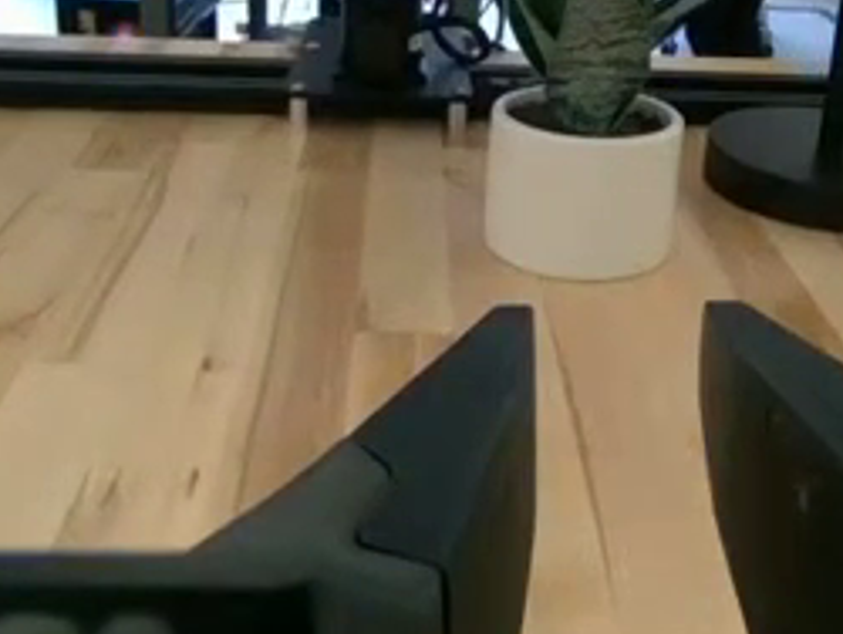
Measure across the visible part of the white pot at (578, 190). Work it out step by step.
Real size ≈ 9.7 cm
Opposite edges: (486, 178), (674, 195)
Apparent size = √((674 − 486)² + (195 − 178)²) = 189 px
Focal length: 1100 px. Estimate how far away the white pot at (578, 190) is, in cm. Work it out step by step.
Distance from the camera = focal length × real size ÷ apparent size = 1100 × 9.7 ÷ 189 = 56.5 cm
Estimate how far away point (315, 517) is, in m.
0.064
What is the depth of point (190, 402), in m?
0.422
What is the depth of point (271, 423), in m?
0.413
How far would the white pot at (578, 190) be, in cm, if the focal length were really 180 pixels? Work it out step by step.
Distance from the camera = focal length × real size ÷ apparent size = 180 × 9.7 ÷ 189 = 9.2 cm
